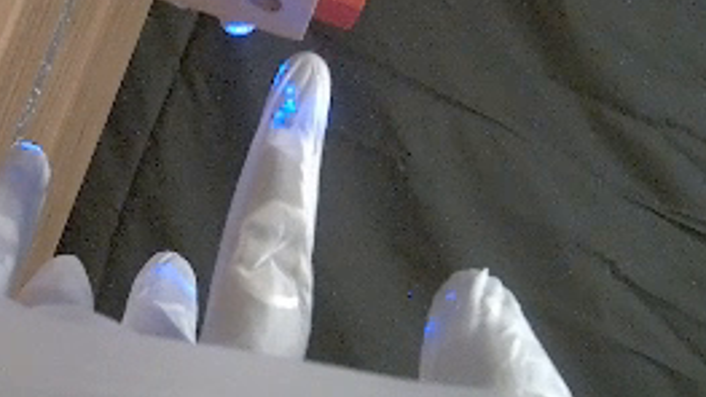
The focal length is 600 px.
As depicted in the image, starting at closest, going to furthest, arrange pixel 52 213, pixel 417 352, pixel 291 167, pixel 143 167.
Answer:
pixel 291 167
pixel 52 213
pixel 143 167
pixel 417 352

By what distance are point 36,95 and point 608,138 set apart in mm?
681

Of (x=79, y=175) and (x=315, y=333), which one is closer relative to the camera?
(x=79, y=175)

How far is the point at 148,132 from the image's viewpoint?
25.15 inches

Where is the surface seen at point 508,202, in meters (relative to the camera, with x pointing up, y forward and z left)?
(-0.007, 0.778, -0.170)

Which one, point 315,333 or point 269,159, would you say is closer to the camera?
point 269,159

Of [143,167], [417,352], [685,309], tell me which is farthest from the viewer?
[685,309]

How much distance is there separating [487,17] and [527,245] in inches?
10.10

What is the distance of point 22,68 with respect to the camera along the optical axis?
0.334m

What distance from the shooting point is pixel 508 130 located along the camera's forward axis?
2.586 feet

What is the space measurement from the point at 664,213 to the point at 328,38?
450 millimetres

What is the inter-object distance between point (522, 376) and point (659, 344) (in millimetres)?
792

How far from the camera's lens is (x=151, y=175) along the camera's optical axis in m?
0.638

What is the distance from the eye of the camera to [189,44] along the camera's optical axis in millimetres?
668

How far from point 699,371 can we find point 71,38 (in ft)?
2.613

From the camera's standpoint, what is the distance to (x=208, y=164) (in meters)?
0.661

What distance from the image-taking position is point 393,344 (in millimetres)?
713

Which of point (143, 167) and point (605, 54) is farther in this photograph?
point (605, 54)

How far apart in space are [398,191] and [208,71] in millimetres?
257

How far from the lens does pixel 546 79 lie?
0.812 m

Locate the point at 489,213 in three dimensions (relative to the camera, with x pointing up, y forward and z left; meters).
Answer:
(-0.018, 0.769, -0.149)

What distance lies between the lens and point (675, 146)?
85.8cm

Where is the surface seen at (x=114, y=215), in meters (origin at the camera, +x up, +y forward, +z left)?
(-0.017, 0.617, 0.263)
